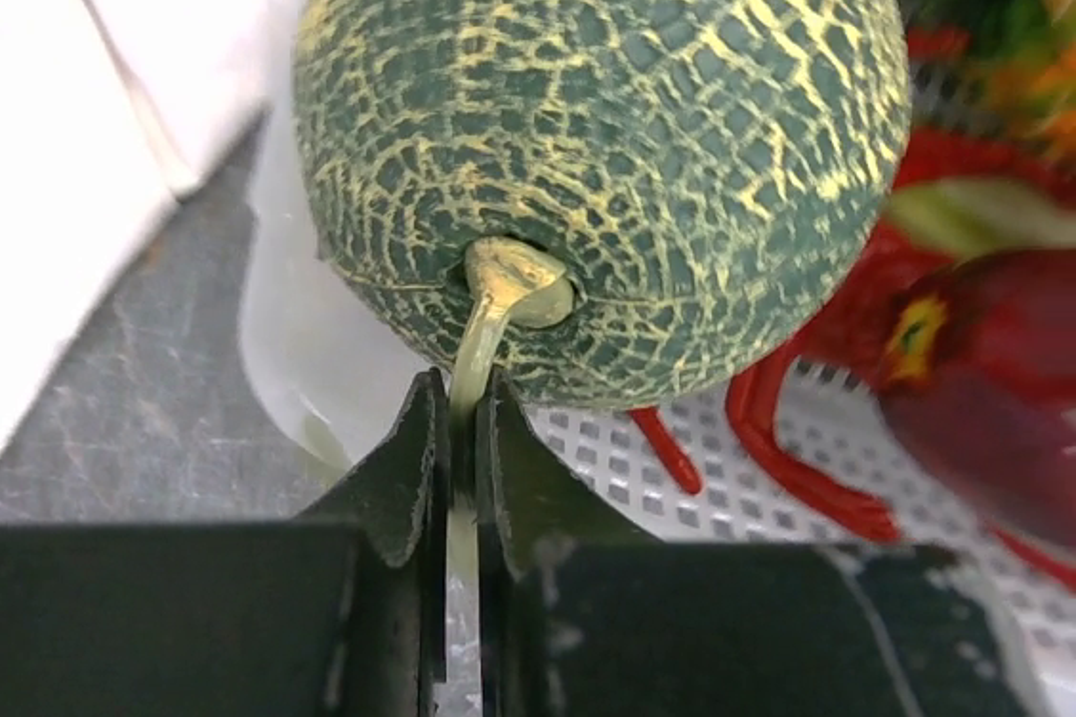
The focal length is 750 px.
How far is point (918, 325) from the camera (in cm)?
18.0
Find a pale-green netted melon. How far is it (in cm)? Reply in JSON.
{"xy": [615, 54], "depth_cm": 10.9}
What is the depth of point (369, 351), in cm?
22.9
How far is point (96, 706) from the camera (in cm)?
3.0
